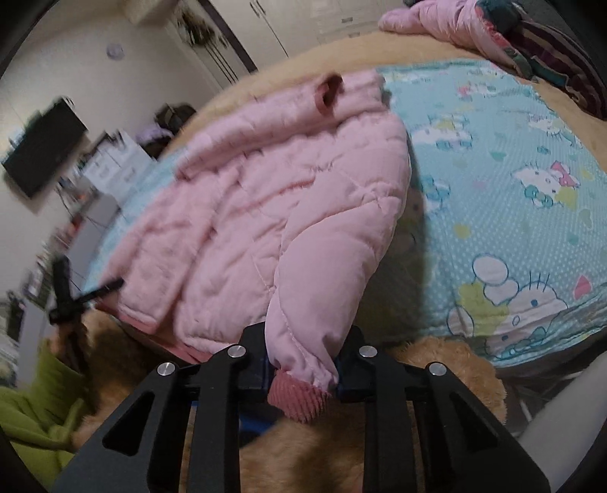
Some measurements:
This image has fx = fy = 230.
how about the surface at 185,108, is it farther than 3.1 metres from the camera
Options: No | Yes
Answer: No
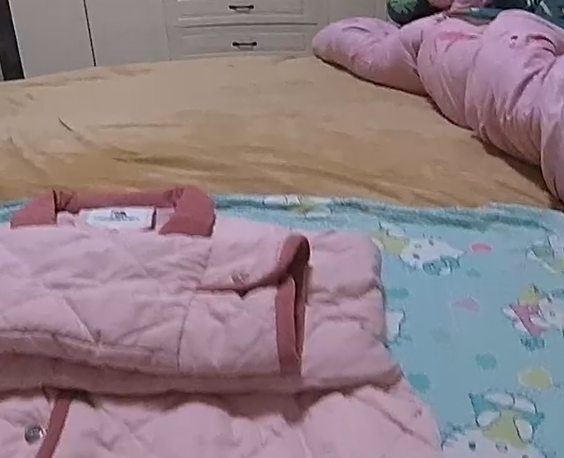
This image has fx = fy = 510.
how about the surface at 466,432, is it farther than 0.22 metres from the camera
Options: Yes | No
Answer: Yes
